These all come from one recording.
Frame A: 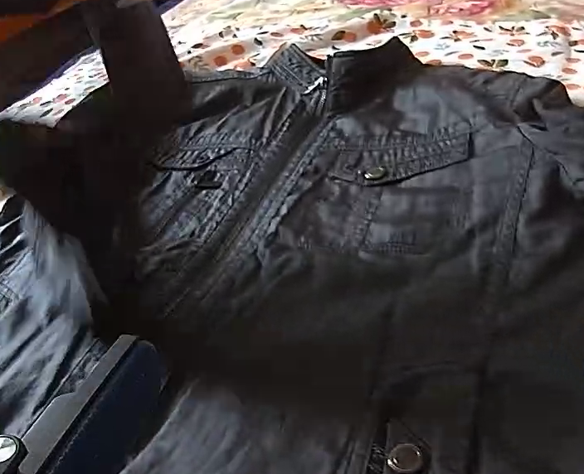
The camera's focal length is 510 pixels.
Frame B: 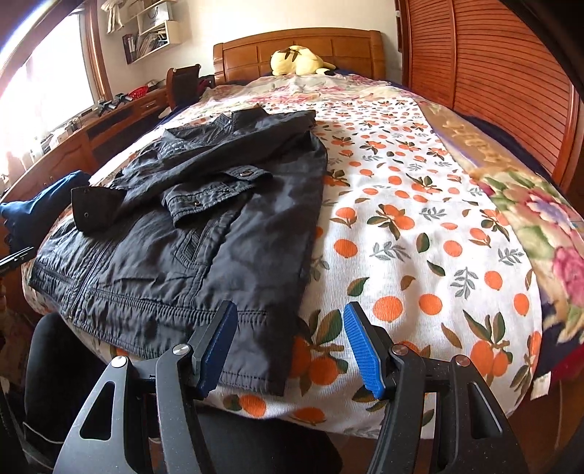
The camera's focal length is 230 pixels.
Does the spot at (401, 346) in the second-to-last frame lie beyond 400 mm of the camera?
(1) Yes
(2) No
(2) No
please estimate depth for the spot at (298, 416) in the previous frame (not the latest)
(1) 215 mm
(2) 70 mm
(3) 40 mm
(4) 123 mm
(1) 215 mm
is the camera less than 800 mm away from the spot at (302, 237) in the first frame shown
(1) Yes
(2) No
(1) Yes
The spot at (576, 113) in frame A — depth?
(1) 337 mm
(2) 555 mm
(1) 337 mm
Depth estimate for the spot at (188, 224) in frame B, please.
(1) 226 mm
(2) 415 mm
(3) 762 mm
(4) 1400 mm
(1) 226 mm
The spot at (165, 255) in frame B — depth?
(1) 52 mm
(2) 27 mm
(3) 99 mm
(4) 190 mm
(4) 190 mm
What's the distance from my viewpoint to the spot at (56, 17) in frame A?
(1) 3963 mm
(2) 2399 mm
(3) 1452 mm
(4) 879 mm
(3) 1452 mm
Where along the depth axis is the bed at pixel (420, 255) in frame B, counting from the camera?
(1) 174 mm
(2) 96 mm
(1) 174 mm
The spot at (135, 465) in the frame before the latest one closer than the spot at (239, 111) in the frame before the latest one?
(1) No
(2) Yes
(2) Yes
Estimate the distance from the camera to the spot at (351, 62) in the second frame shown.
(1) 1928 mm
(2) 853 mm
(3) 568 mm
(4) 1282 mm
(4) 1282 mm
